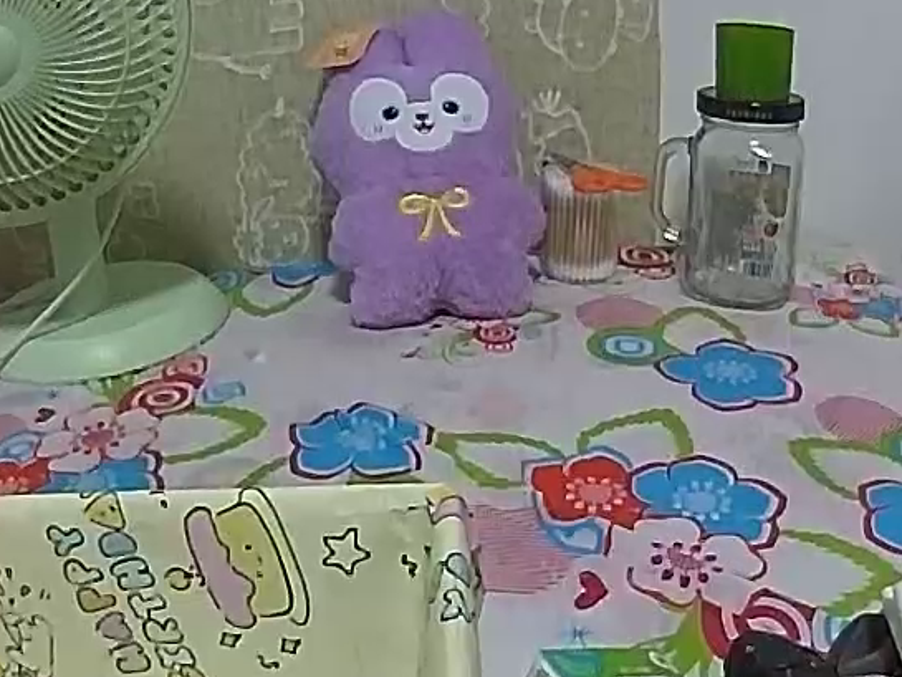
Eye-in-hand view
Which side border of the image, left or right, has more space between it and the green fan?
1) left
2) right

2

Would someone who claims the green fan lies left of the image centre be mistaken?
1) no
2) yes

1

